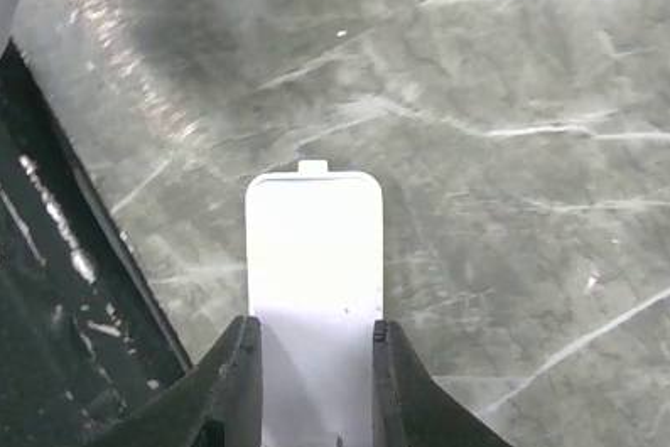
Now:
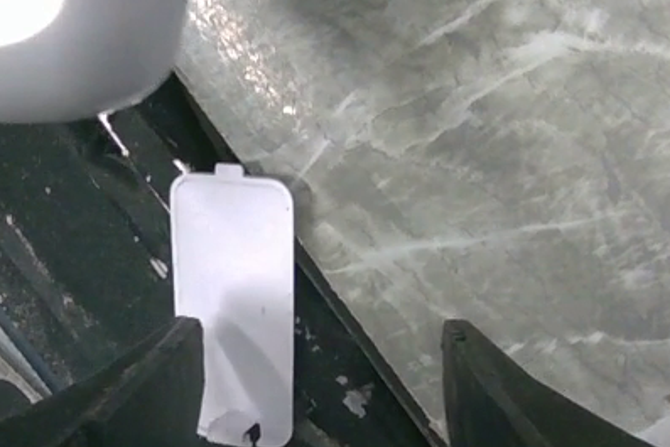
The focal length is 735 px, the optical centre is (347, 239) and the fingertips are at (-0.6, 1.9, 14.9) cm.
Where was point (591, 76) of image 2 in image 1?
[404, 139]
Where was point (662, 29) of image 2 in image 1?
[466, 109]
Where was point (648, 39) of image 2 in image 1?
[454, 115]
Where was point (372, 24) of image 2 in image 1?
[222, 63]
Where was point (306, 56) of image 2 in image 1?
[159, 81]
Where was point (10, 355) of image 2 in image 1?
out of view
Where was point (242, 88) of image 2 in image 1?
[96, 100]
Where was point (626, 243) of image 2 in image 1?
[419, 287]
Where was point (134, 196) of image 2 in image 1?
out of view
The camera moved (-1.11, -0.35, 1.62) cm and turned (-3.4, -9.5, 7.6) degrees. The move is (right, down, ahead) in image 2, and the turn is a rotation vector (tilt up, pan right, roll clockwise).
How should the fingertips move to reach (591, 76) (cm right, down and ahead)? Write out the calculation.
Match in image 1: (404, 139)
Lens distortion: small
Corrected for the turn = (404, 139) rotated by (3.4, 9.5, -7.6) degrees = (513, 76)
Shift in x = 513 - 591 = -78 px
Pixels from centre = 513 - 347 = 166 px
Depth = (focal length * move right - pixels from centre * move ahead) / shift = (735 * (-1.11) - 166 * 1.62) / (-78) = (-815.85 - 268.92) / (-78) = -1084.77 / (-78) = 13.9 cm
Right of the camera = (x - centre x) * depth / focal length = (591 - 347) * 13.9 / 735 = 4.6 cm
Down from the camera = (y - centre y) * depth / focal length = (76 - 239) * 13.9 / 735 = -3.1 cm
From the fingertips = (right, down, depth) - fingertips = (4.6, -3.1, 13.9) - (-0.6, 1.9, 14.9) = (5.2, -5.0, -1.0) cm
Would closing now pinch that exact spot? no
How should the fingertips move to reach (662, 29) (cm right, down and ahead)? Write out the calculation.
Match in image 1: (466, 109)
Lens distortion: small
Corrected for the turn = (466, 109) rotated by (3.4, 9.5, -7.6) degrees = (575, 33)
Shift in x = 575 - 662 = -87 px
Pixels from centre = 575 - 347 = 228 px
Depth = (focal length * move right - pixels from centre * move ahead) / shift = (735 * (-1.11) - 228 * 1.62) / (-87) = (-815.85 - 369.36) / (-87) = -1185.21 / (-87) = 13.6 cm
Right of the camera = (x - centre x) * depth / focal length = (662 - 347) * 13.6 / 735 = 5.8 cm
Down from the camera = (y - centre y) * depth / focal length = (29 - 239) * 13.6 / 735 = -3.9 cm
From the fingertips = (right, down, depth) - fingertips = (5.8, -3.9, 13.6) - (-0.6, 1.9, 14.9) = (6.4, -5.8, -1.3) cm
Would closing now pinch that exact spot? no
